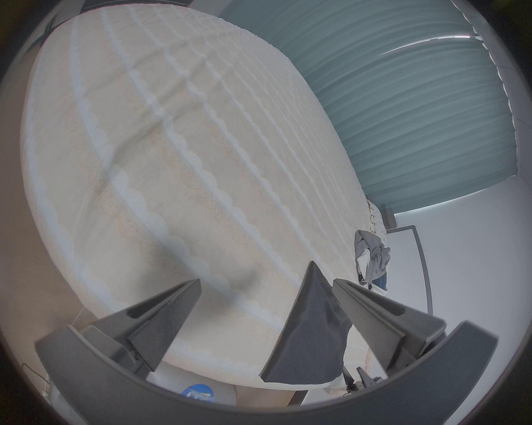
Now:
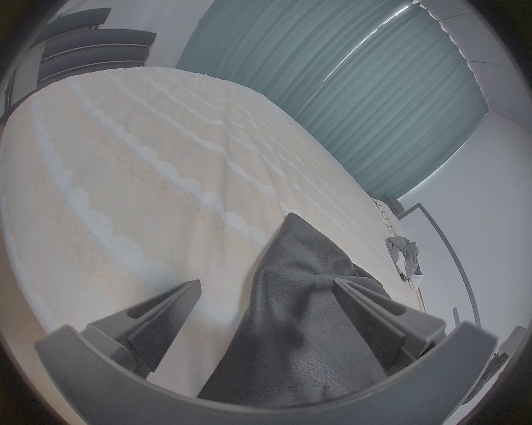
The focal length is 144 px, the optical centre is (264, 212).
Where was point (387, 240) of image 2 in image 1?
[358, 232]
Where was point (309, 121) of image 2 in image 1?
[329, 101]
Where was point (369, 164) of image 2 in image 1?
[377, 166]
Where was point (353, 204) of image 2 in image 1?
[324, 167]
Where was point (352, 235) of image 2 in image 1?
[287, 168]
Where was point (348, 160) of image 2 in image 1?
[357, 154]
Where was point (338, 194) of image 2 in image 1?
[304, 142]
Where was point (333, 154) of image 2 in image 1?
[344, 142]
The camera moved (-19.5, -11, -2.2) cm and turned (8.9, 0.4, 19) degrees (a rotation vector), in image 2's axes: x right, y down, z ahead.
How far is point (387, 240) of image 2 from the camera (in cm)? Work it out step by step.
In image 1: (358, 232)
Lens distortion: too large to triangulate
Depth by eye ≈ 60.3 cm
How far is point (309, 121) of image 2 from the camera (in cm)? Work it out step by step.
In image 1: (329, 101)
Lens distortion: too large to triangulate
Depth by eye ≈ 131.7 cm
